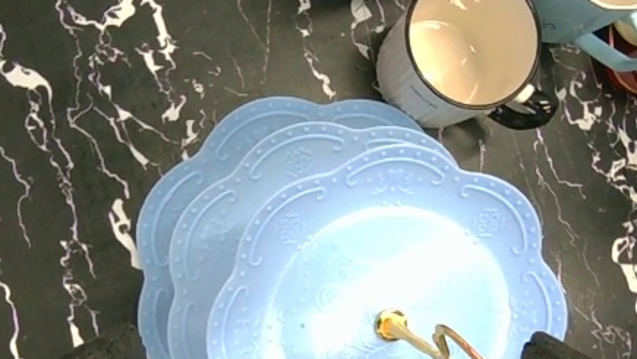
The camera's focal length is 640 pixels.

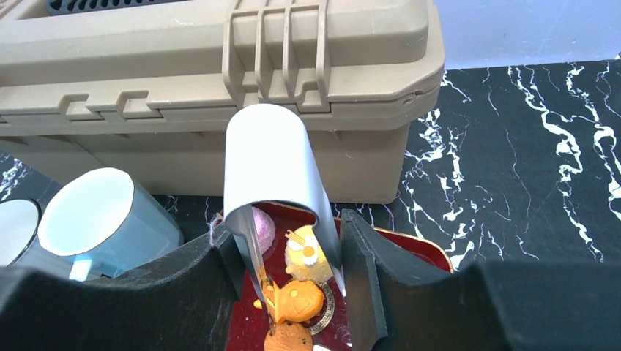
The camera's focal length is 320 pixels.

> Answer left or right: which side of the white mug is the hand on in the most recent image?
right
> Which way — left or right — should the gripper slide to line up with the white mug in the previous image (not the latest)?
right
